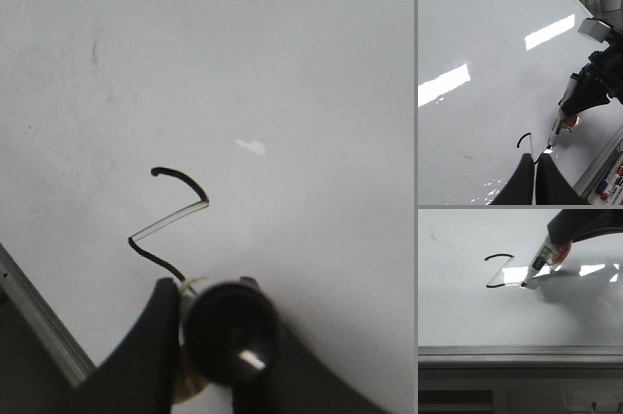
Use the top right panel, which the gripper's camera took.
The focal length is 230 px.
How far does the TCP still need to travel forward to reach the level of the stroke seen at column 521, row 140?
approx. 0.239 m
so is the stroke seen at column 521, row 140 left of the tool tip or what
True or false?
true
